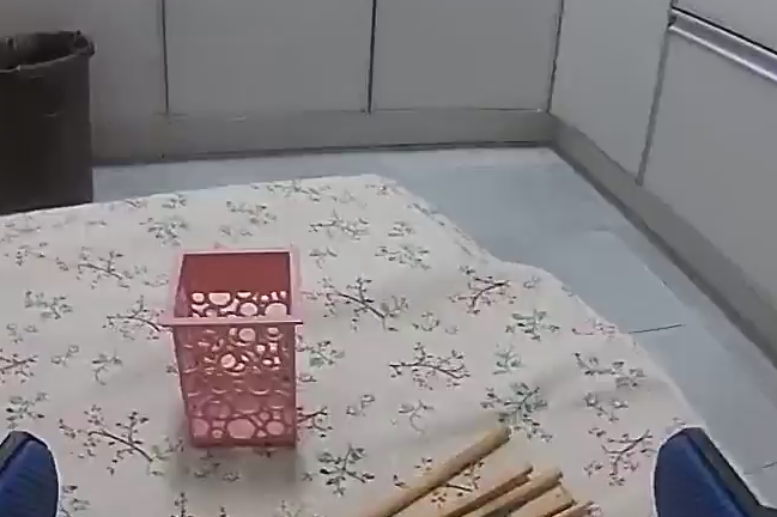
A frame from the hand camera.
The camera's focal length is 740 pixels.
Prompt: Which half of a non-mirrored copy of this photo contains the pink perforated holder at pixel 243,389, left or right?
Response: left

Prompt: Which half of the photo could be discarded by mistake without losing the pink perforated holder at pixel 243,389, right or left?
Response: right

